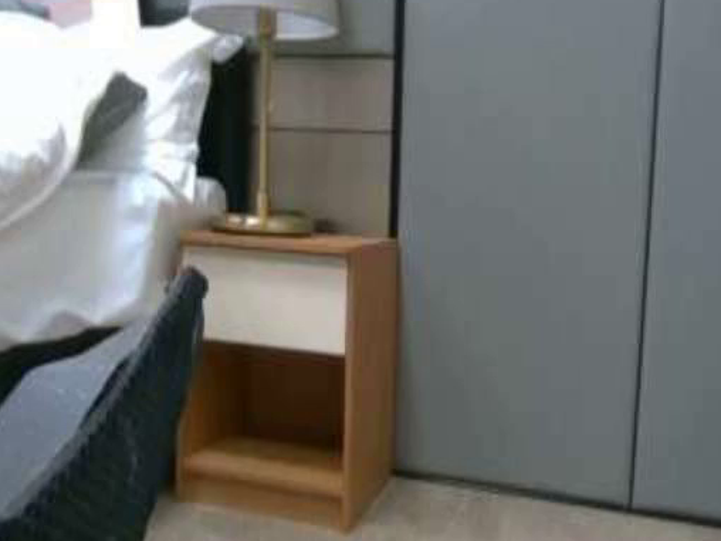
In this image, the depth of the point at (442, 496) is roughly 1.53 m.
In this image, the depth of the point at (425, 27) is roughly 1.54 m.
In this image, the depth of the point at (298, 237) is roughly 1.43 m.
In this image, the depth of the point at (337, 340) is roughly 1.31 m.
